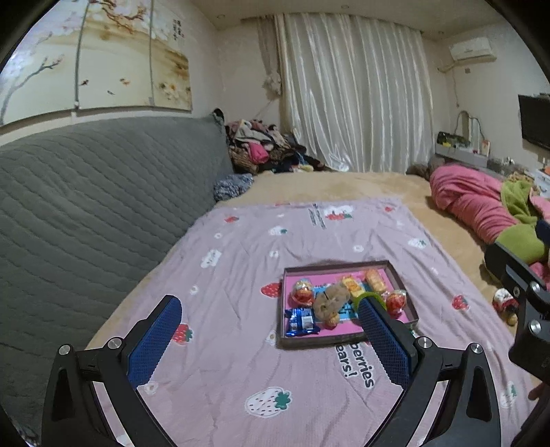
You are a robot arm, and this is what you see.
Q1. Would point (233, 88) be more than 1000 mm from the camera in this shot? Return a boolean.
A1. true

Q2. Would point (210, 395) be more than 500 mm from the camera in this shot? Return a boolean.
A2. false

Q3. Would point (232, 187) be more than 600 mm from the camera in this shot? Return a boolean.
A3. true

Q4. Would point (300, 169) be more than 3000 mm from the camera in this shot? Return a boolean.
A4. false

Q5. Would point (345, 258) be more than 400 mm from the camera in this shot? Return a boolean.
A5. true

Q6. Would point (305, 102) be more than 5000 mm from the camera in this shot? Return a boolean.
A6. false

